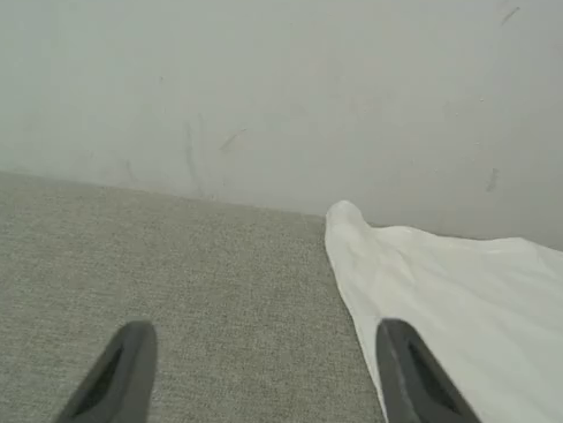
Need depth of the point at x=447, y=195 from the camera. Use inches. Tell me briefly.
The point at x=447, y=195 lies at roughly 20 in from the camera.

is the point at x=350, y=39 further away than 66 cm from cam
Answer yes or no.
No

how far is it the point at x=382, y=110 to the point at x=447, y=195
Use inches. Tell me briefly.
The point at x=447, y=195 lies at a distance from the point at x=382, y=110 of about 4 in.

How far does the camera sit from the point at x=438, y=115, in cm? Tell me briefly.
The point at x=438, y=115 has a depth from the camera of 47 cm.

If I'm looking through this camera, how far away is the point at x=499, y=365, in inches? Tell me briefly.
In this image, the depth of the point at x=499, y=365 is roughly 9 in.

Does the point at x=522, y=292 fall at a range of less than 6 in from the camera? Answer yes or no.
No

